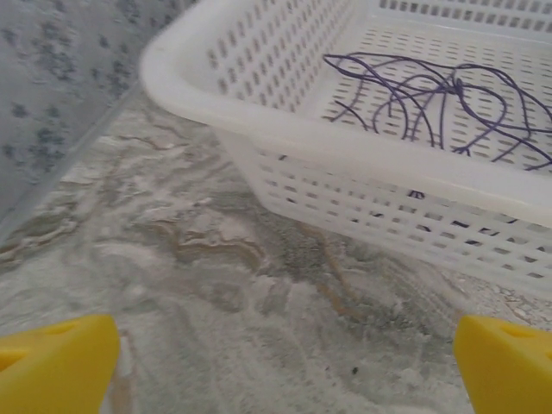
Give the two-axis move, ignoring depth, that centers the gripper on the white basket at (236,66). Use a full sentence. Before approaching the white basket, the arm must first move 2.5 cm left and 6.2 cm up.
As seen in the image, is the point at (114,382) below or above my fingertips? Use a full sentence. The point at (114,382) appears below the fingertips in the image.
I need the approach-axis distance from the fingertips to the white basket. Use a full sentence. In the gripper's forward direction, the gap from the tips to the white basket measures 11.8 cm.
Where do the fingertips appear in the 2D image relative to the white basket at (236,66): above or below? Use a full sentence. In the 2D image, the fingertips are below the white basket at (236,66).
